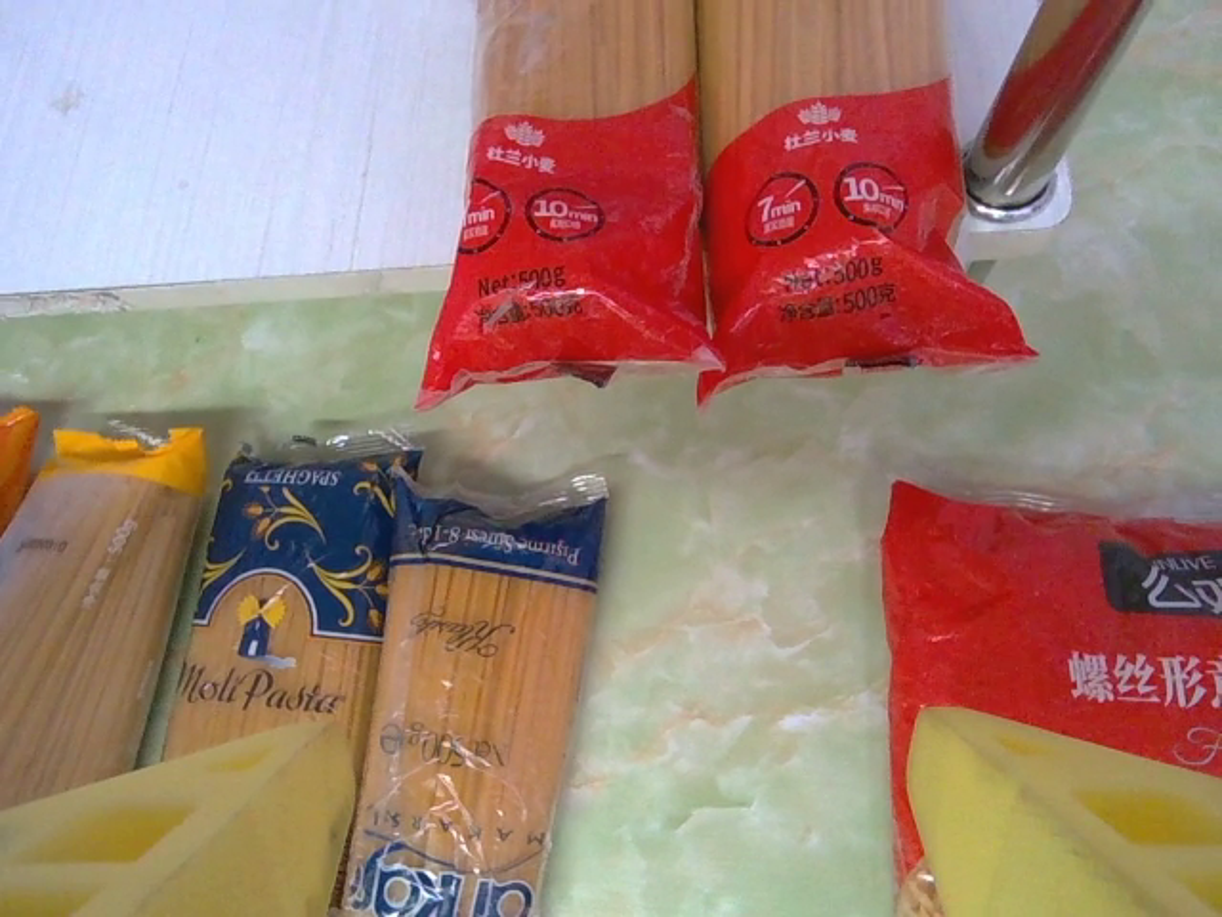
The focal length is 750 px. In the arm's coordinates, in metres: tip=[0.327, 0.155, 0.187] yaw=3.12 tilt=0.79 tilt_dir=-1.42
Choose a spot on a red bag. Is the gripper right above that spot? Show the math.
Red bag: pixel (1054, 619)
Where the gripper would land: (715, 730)
Offset right in the image ≈ 0.101 m
Offset up in the image ≈ 0.028 m
Image right, in the arm's axes = (cos(yaw), sin(yaw)) = (cos(3.12), sin(3.12)) = (-1.000, 0.022)
Image up, in the arm's axes = (-sin(yaw), cos(yaw)) = (-0.022, -1.000)
Move = offset right × image right + offset up × image up = 0.101 × (-1.000, 0.022) + 0.028 × (-0.022, -1.000) = (-0.102, -0.026) m
Goal = tip + move = (0.327, 0.155) + (-0.102, -0.026) = (0.225, 0.129) m
Length of the move = √((-0.102)² + (-0.026)²) = 0.105 m
Lined up (within 0.02 m)? 0.105 ≥ 0.02, so no
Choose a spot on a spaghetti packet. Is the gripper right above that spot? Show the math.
Spaghetti packet: pixel (493, 577)
Where the gripper would land: (715, 730)
Offset right in the image ≈ -0.070 m
Offset up in the image ≈ 0.050 m
Image right, in the arm's axes = (cos(yaw), sin(yaw)) = (cos(3.12), sin(3.12)) = (-1.000, 0.022)
Image up, in the arm's axes = (-sin(yaw), cos(yaw)) = (-0.022, -1.000)
Move = offset right × image right + offset up × image up = -0.070 × (-1.000, 0.022) + 0.050 × (-0.022, -1.000) = (0.069, -0.052) m
Goal = tip + move = (0.327, 0.155) + (0.069, -0.052) = (0.396, 0.103) m
Length of the move = √(0.069² + (-0.052)²) = 0.086 m
Lined up (within 0.02 m)? 0.086 ≥ 0.02, so no
